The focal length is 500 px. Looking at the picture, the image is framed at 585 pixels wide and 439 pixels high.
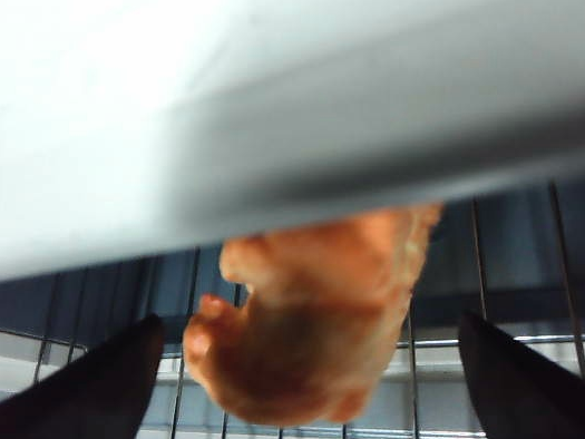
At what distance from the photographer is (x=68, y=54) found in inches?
2.21

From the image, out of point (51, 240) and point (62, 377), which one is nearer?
point (51, 240)

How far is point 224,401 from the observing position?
13.6cm

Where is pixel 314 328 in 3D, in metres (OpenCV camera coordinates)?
(0.006, 0.028, 0.130)

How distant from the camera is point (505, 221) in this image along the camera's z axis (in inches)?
8.41

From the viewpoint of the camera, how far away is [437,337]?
0.208 meters

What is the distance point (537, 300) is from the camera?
0.196 metres

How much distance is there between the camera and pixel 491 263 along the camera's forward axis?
210 millimetres

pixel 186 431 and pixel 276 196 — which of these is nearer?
pixel 276 196

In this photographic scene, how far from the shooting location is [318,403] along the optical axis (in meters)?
0.132

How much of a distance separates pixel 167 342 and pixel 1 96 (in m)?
0.236

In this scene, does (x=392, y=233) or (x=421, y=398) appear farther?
(x=421, y=398)

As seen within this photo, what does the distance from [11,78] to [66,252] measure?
23 millimetres

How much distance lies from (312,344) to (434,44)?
104 millimetres

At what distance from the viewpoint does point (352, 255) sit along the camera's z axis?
0.130 m

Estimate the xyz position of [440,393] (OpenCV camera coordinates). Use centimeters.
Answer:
(6.5, 7.6, 21.9)

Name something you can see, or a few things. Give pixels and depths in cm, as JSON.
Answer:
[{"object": "bread", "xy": [311, 322], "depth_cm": 13.0}]

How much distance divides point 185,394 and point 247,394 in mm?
167
